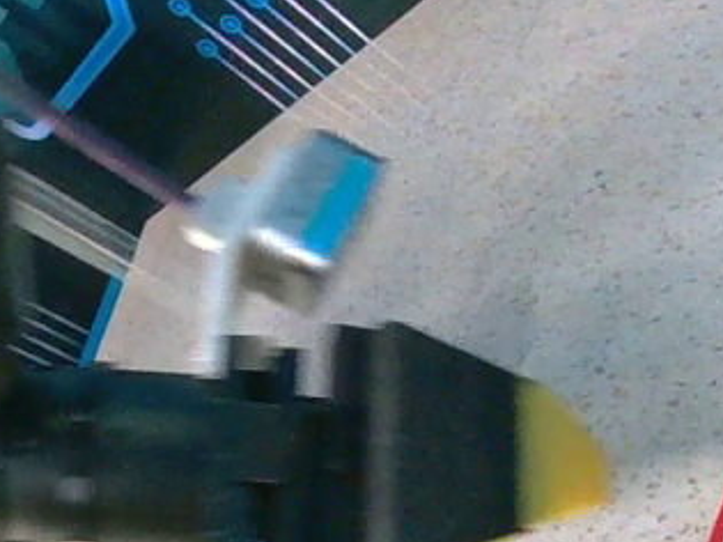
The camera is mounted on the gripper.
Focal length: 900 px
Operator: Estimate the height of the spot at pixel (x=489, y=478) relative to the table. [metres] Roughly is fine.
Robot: 0.12
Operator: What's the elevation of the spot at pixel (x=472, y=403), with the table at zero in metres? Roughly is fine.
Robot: 0.13
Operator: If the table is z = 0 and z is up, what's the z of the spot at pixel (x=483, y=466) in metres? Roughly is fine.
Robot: 0.12
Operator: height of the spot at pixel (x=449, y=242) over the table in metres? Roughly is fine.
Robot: 0.00
